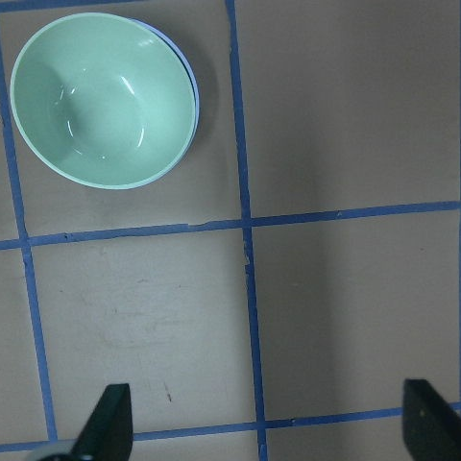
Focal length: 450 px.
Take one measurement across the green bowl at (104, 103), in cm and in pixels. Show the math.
True size ≈ 15.7 cm
Opposite edges: (11, 101), (197, 101)
Apparent size = 197 - 11 = 186 px
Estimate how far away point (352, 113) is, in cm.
47.5
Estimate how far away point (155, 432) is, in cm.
51.8
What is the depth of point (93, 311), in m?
0.50
